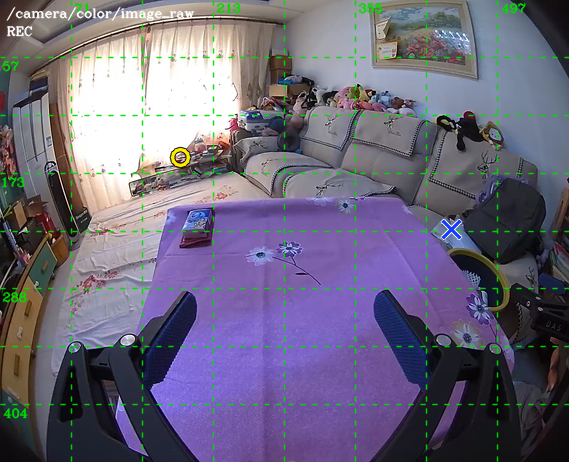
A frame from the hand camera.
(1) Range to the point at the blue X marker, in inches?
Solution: 28.5 inches.
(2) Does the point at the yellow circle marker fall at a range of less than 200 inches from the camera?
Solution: Yep.
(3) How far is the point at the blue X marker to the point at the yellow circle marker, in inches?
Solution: 108.0 inches.
